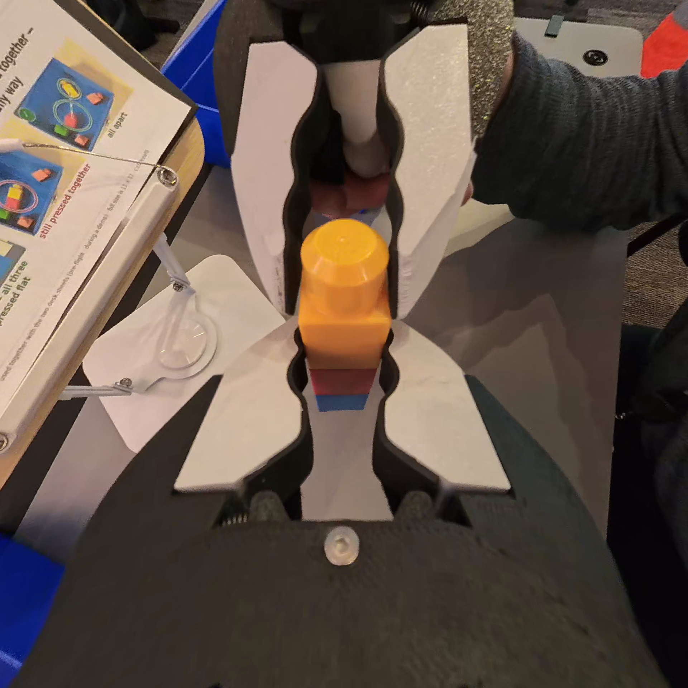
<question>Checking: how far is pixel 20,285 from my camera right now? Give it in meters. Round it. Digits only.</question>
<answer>0.17</answer>
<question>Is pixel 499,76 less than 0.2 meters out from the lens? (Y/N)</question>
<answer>Y</answer>
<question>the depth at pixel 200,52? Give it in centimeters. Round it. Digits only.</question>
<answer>38</answer>
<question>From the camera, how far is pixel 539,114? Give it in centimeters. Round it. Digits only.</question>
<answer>22</answer>
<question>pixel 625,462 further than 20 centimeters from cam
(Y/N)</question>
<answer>Y</answer>
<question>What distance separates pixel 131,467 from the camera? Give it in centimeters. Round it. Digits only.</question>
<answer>6</answer>
